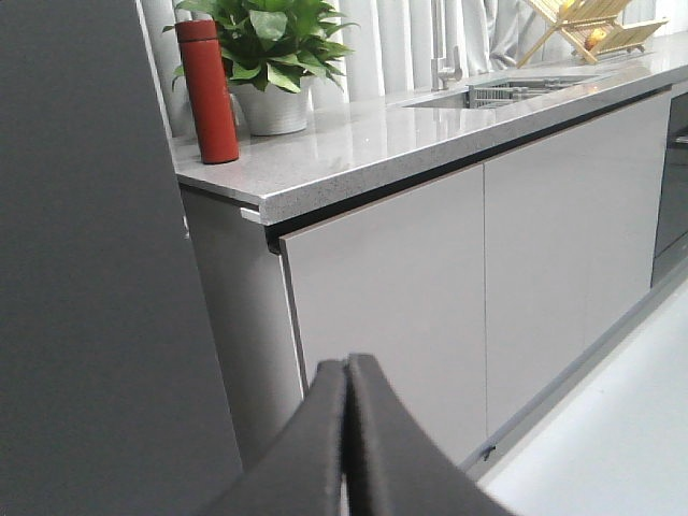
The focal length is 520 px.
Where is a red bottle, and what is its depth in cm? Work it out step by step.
Location: (208, 91)
Endpoints: (189, 95), (227, 87)
Span in the image = sqrt((227 - 189)^2 + (95 - 87)^2) = 39 px
Actual span: about 6.7 cm
Depth = focal length * actual span / span in the image = 520 * 6.7 / 39 = 89.3 cm
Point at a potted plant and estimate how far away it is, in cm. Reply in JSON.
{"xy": [268, 48], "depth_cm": 110.7}
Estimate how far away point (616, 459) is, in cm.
136.3
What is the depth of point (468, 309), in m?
1.088
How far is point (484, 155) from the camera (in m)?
1.029
